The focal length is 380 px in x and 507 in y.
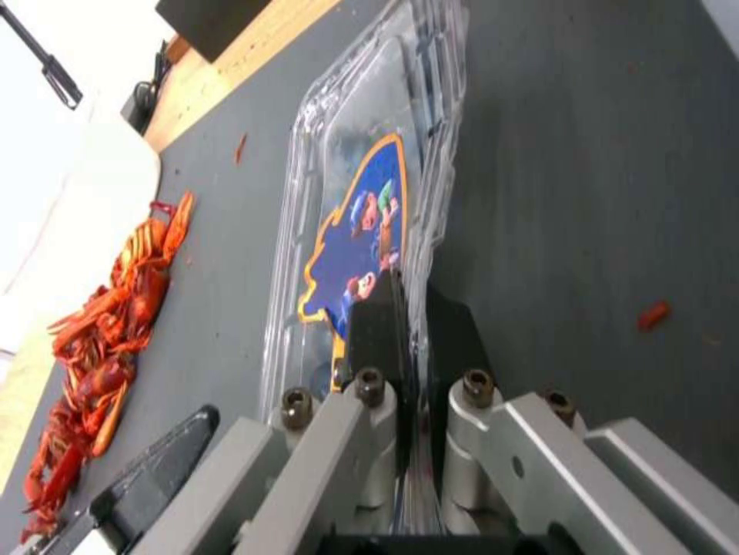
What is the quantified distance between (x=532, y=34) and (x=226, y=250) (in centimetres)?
23.3

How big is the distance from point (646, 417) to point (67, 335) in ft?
1.305

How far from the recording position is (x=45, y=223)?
0.359 m

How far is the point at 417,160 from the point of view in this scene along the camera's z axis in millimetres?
147

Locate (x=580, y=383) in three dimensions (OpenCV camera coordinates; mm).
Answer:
(64, 23, 114)

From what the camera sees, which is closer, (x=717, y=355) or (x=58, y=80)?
(x=717, y=355)

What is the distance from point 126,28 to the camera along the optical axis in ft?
2.312

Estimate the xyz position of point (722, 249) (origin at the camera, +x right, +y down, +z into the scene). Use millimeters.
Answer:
(98, -7, 103)

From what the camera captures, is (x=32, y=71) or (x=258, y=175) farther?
(x=32, y=71)

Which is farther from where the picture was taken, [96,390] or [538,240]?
[96,390]

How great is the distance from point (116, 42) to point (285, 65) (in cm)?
61.0

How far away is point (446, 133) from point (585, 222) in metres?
0.054

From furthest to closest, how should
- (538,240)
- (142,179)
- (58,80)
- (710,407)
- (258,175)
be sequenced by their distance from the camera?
(58,80), (142,179), (258,175), (538,240), (710,407)

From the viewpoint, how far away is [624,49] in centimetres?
14.0

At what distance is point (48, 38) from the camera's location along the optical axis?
743mm

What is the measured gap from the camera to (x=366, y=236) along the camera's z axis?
157 mm

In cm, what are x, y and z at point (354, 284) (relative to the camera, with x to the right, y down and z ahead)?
(-0.6, 0.1, 15.4)

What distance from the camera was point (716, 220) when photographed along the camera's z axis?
0.106 m

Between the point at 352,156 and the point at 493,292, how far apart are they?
8.3 cm

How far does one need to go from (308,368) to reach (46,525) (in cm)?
28.6

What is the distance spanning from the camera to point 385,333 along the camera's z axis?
4.19 inches

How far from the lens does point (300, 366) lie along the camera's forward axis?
18.8cm

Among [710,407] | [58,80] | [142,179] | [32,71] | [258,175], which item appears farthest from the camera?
[32,71]
